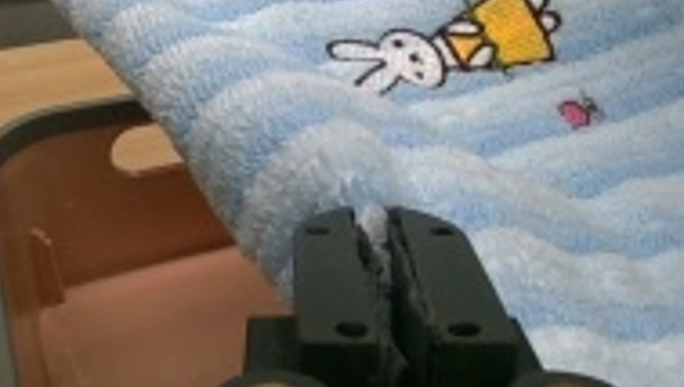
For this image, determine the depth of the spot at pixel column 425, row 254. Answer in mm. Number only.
97
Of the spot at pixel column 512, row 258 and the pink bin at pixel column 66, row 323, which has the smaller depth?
spot at pixel column 512, row 258
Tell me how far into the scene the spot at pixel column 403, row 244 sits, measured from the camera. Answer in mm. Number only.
103
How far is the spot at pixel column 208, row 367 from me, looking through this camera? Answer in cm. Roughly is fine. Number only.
32
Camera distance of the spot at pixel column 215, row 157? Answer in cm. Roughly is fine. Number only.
14
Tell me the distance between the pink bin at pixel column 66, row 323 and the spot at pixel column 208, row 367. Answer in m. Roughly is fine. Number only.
0.06
